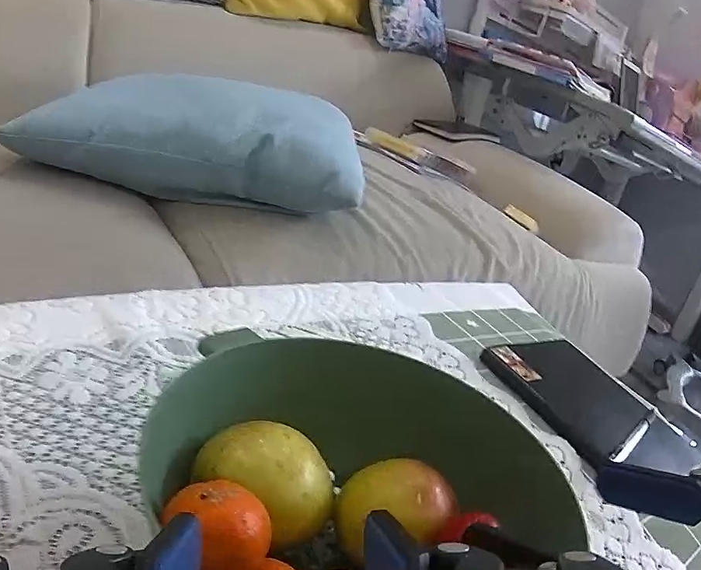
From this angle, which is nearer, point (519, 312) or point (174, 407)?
point (174, 407)

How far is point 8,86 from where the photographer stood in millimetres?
898

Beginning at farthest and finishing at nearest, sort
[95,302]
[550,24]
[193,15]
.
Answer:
[550,24], [193,15], [95,302]

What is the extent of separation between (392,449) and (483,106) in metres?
1.515

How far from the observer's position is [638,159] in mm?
1656

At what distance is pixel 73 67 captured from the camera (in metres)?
0.975

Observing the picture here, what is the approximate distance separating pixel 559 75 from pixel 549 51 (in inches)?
20.39

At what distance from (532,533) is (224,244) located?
473mm

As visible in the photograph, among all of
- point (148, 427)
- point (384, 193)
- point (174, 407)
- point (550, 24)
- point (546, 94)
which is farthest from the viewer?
point (550, 24)

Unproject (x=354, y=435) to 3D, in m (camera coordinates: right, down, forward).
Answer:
(0.003, 0.083, 0.316)

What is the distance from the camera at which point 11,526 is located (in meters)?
0.228

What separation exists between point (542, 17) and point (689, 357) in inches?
51.65

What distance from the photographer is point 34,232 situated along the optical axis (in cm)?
51.4

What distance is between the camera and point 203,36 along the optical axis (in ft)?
3.703

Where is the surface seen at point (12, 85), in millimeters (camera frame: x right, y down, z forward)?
(-604, -399, 902)

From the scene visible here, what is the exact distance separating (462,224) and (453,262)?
0.411 ft

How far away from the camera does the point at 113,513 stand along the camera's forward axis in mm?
258

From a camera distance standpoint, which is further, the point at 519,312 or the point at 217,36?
the point at 217,36

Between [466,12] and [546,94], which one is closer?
[546,94]

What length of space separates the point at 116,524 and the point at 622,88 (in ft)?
6.525

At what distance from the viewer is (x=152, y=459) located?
208 mm

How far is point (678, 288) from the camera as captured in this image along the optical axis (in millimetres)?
2113

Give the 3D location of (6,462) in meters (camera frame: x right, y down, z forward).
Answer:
(-0.185, 0.090, 0.262)
